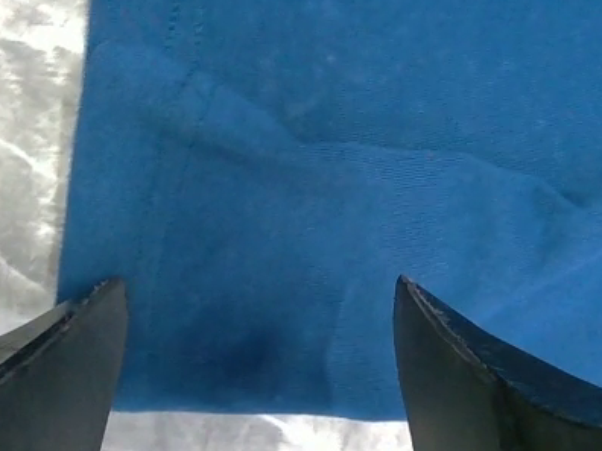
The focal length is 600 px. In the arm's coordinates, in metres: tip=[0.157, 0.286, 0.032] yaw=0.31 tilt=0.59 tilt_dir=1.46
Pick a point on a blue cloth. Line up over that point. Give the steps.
Blue cloth: pixel (464, 78)
Going straight down, the gripper lands at: (241, 265)
Offset right in the image ≈ 0.065 m
Offset up in the image ≈ 0.049 m
Image right, in the arm's axes = (cos(yaw), sin(yaw)) = (cos(0.31), sin(0.31)) = (0.952, 0.305)
Image up, in the arm's axes = (-sin(yaw), cos(yaw)) = (-0.305, 0.952)
Move = offset right × image right + offset up × image up = 0.065 × (0.952, 0.305) + 0.049 × (-0.305, 0.952) = (0.047, 0.066) m
Target = tip + move = (0.157, 0.286) + (0.047, 0.066) = (0.204, 0.352) m
Length of the move = √(0.047² + 0.066²) = 0.081 m
Lined up before the move (within 0.02 m)? 0.081 ≥ 0.02, so no
